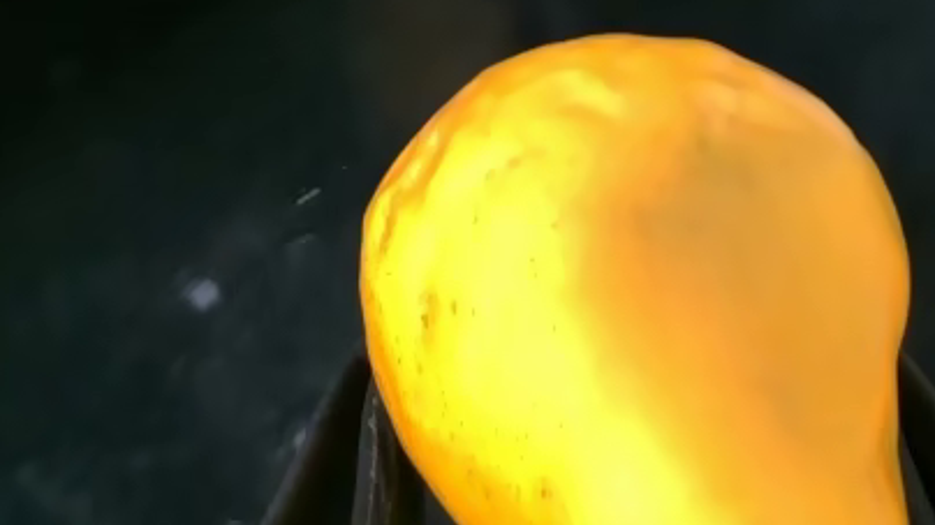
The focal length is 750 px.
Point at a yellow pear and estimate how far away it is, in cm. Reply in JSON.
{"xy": [646, 387], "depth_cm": 6.1}
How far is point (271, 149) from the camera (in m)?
0.15
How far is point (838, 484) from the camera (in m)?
0.06
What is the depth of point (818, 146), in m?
0.08
